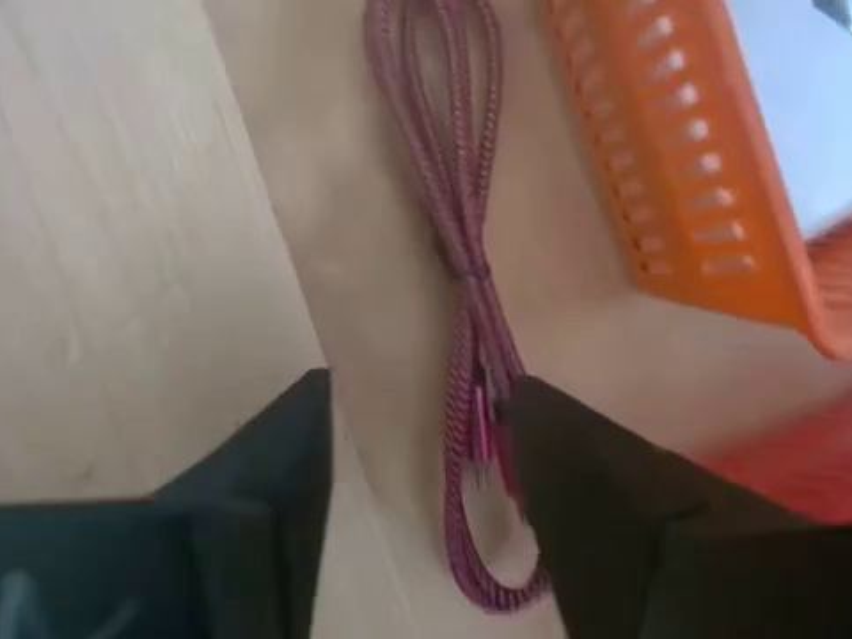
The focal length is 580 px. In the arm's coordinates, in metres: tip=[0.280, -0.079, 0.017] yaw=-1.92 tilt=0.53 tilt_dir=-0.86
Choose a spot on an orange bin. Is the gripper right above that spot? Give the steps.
Orange bin: pixel (652, 63)
Spot straight below the gripper: (389, 403)
Gap right in the picture ≈ 0.042 m
Gap up in the picture ≈ 0.071 m
Picture right, in the arm's axes = (cos(yaw), sin(yaw)) = (cos(-1.92), sin(-1.92)) = (-0.342, -0.940)
Picture up, in the arm's axes = (-sin(yaw), cos(yaw)) = (0.940, -0.342)
Move = gap right × picture right + gap up × picture up = 0.042 × (-0.342, -0.940) + 0.071 × (0.940, -0.342) = (0.052, -0.064) m
Target = tip + move = (0.280, -0.079) + (0.052, -0.064) = (0.332, -0.143) m
Length of the move = √(0.052² + (-0.064)²) = 0.082 m
Lined up (within 0.02 m)? 0.082 ≥ 0.02, so no
